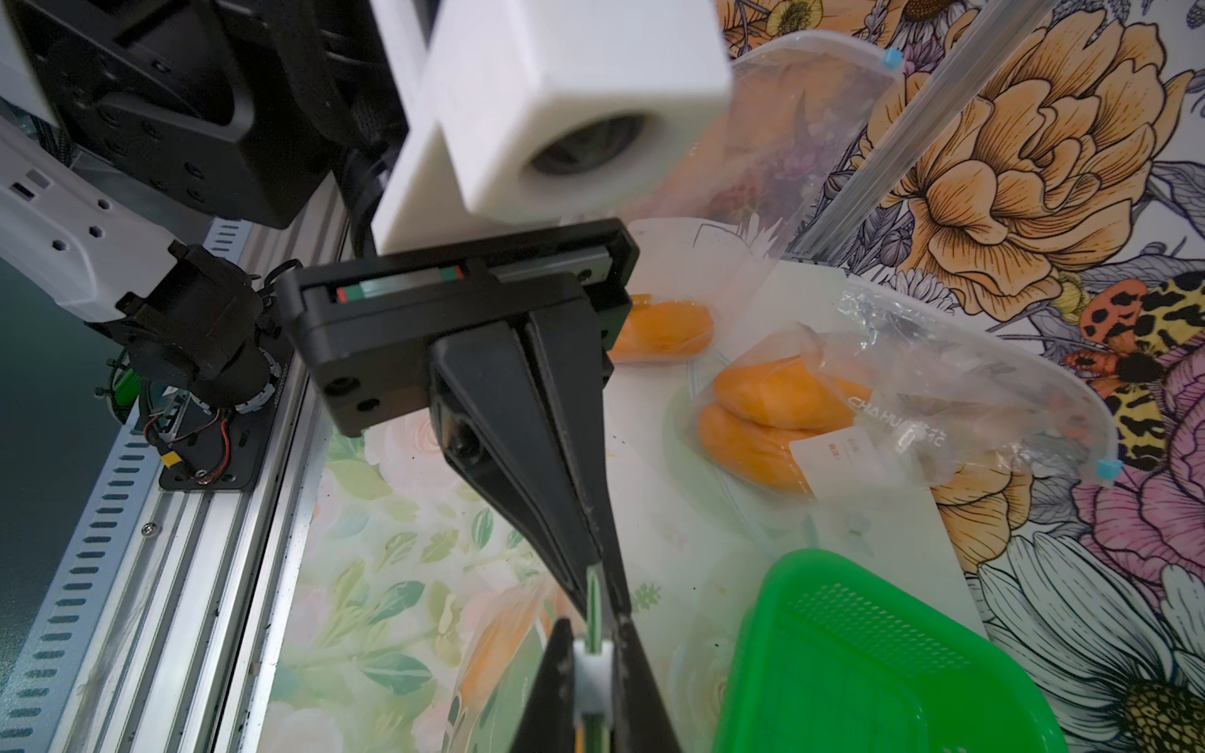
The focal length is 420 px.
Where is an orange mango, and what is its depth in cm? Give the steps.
Location: (750, 450)
Edges: (745, 478), (761, 426)
Size in the image = √((761 − 745)² + (478 − 426)²) = 54 px
Physical size ≈ 5.6 cm
Depth = focal length × physical size ÷ size in the image = 420 × 5.6 ÷ 54 = 43.6 cm
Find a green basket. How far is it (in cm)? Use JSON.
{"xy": [860, 670], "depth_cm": 40.5}
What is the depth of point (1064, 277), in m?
0.405
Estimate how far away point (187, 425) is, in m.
0.377
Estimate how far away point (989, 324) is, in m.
0.465
